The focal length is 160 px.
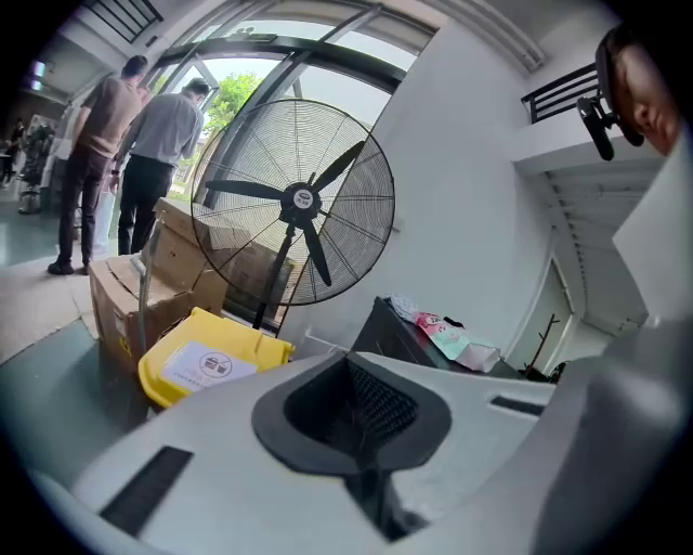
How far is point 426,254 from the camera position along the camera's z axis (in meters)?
0.956

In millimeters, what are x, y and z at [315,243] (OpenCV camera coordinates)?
(-109, -116, 598)

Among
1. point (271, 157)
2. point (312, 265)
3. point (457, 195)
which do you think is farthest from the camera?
point (457, 195)

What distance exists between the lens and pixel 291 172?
502 mm

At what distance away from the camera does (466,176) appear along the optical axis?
0.878 metres

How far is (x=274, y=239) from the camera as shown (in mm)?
577

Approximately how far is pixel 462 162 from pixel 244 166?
129.6 cm

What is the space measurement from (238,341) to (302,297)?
0.934 ft

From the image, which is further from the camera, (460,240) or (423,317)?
(460,240)

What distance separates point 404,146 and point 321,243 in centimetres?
81.4

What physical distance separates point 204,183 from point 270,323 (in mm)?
1129

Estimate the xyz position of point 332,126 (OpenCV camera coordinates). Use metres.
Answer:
(-0.044, -0.545, 0.479)

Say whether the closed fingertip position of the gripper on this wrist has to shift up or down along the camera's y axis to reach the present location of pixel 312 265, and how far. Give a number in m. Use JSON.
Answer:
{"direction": "up", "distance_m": 0.091}

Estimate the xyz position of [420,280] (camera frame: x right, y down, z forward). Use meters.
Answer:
(0.482, 0.037, 0.984)

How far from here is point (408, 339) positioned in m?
0.392

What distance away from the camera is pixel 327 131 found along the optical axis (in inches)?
19.00

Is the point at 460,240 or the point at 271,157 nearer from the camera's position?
the point at 271,157

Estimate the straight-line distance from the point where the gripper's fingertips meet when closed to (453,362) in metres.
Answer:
0.347

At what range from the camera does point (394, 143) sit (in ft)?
2.634

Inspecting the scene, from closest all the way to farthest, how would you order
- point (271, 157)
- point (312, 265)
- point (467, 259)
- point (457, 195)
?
point (271, 157)
point (312, 265)
point (457, 195)
point (467, 259)

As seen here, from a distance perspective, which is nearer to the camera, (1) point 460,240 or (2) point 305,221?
(2) point 305,221

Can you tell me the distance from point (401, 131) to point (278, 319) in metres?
1.632

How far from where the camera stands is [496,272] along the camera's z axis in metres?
1.054

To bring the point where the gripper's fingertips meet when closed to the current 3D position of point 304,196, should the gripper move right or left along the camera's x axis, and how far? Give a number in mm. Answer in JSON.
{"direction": "left", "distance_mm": 138}

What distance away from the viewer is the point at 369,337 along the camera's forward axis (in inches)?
23.32

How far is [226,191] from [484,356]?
0.873 meters

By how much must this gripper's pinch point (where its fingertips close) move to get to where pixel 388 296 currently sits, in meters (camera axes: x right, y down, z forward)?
(0.176, 0.040, 0.568)
